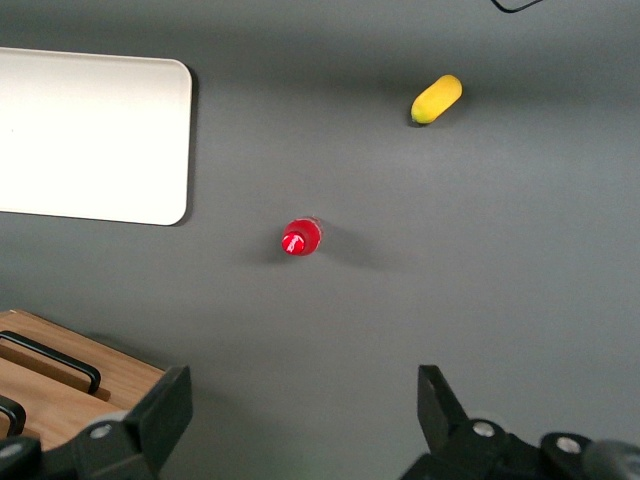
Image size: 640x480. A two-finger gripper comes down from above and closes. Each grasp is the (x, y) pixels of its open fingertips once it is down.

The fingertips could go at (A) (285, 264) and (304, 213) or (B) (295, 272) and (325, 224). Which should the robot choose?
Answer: A

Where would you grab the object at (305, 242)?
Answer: [[288, 265], [308, 215]]

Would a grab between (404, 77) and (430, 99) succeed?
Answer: No

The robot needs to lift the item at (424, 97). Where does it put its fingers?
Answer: [[421, 87], [447, 117]]

